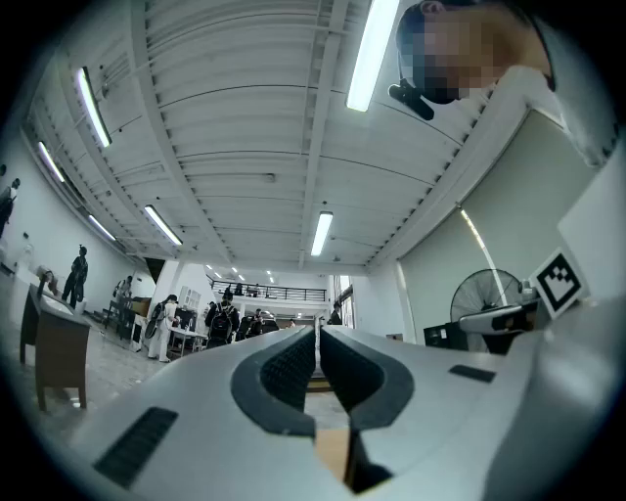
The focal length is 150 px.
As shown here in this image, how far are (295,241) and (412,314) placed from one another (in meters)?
2.84

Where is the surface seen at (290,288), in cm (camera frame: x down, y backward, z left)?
(160.2, -636.8, 109.7)

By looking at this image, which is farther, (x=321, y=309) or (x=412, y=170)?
(x=321, y=309)

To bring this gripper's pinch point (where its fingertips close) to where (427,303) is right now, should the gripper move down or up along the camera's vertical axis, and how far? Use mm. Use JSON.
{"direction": "down", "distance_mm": 881}

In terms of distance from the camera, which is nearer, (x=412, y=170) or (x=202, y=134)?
(x=202, y=134)

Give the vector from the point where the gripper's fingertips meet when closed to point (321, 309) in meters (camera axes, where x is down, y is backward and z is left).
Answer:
(2.547, -6.258, -0.246)

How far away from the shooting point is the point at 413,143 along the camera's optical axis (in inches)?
51.71

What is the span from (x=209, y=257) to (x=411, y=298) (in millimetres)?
5028

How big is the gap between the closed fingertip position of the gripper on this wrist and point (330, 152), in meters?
1.87

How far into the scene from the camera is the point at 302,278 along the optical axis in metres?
6.59

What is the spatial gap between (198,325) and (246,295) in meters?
3.22

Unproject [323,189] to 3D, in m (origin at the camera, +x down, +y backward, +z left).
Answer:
(-0.893, -1.983, -0.107)

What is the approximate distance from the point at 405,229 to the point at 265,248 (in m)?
2.98

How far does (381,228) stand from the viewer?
2691mm

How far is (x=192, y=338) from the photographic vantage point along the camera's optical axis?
262.7 cm

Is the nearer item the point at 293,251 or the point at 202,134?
the point at 202,134

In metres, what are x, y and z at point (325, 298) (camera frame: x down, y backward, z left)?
(2.110, -6.433, -0.430)

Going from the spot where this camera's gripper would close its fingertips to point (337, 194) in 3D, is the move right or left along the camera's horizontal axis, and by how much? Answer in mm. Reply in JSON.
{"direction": "right", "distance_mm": 317}

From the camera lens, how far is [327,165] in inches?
65.80

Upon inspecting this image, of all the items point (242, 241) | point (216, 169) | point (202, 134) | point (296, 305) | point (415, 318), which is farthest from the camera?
point (296, 305)

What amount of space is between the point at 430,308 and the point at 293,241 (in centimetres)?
294.6

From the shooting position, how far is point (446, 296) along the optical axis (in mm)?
1847

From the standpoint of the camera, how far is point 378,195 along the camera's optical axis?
2031 mm

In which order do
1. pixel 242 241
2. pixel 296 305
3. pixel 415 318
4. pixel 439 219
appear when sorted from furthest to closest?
pixel 296 305 → pixel 242 241 → pixel 415 318 → pixel 439 219

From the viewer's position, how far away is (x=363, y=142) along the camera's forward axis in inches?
54.76

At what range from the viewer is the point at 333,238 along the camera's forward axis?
9.794ft

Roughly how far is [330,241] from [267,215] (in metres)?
1.37
